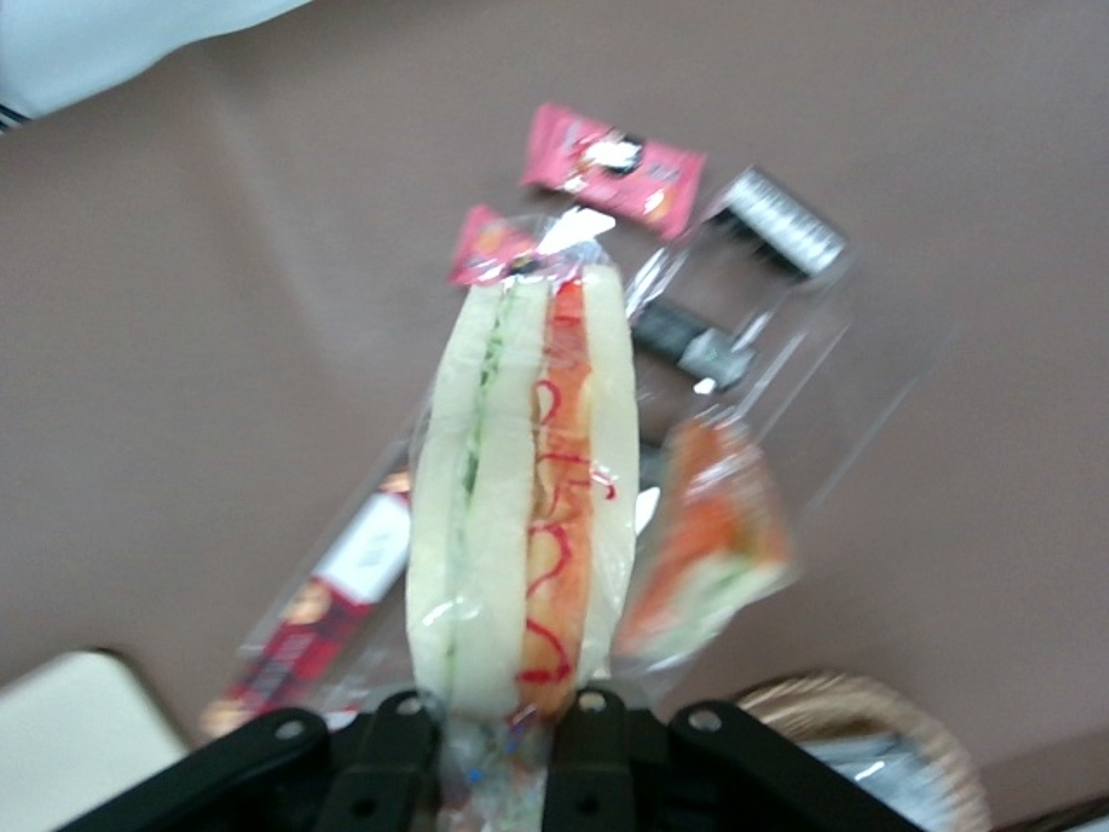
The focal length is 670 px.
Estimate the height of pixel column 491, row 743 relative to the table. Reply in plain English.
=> Its height is 438 mm.
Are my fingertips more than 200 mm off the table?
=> Yes.
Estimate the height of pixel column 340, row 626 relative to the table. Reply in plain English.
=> It's 106 mm up.
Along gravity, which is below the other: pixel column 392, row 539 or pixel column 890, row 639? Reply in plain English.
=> It's pixel column 890, row 639.
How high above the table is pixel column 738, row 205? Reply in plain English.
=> Its height is 140 mm.
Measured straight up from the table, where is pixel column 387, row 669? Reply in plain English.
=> Its height is 22 mm.
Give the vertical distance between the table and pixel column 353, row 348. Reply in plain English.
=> It's 0 mm up.
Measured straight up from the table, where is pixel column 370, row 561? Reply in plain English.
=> It's 108 mm up.
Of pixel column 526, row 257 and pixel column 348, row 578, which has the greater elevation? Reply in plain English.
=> Pixel column 348, row 578 is higher.
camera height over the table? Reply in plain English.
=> It's 544 mm up.
